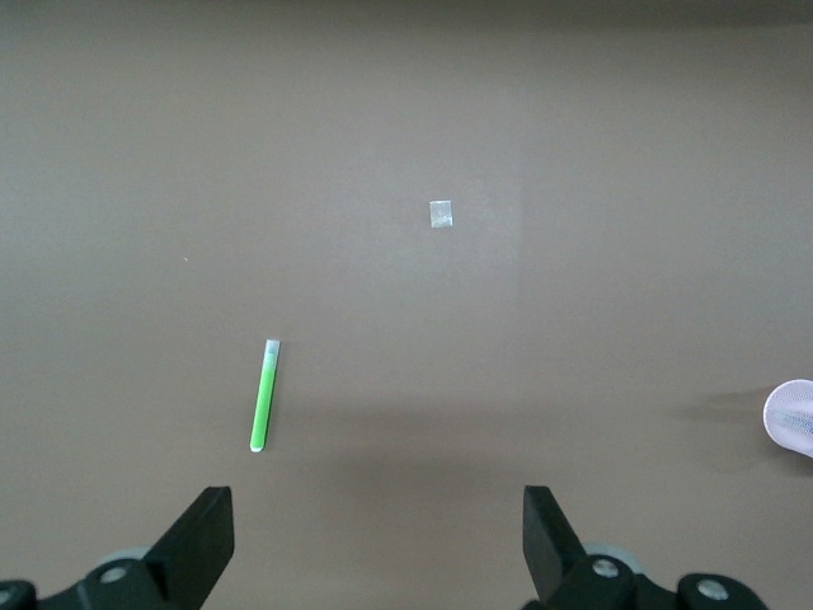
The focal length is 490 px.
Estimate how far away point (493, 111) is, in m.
0.561
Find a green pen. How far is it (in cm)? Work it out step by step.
Pixel: (272, 346)
Endpoints: (256, 452), (273, 340)
Size in pixels = √((273 - 256)² + (452 - 340)²) = 113 px
Actual size ≈ 13.2 cm
Distance = focal length · actual size / size in pixels = 490 · 13.2 / 113 = 57.2 cm
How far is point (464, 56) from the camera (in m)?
0.561
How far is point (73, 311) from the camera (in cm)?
58.2
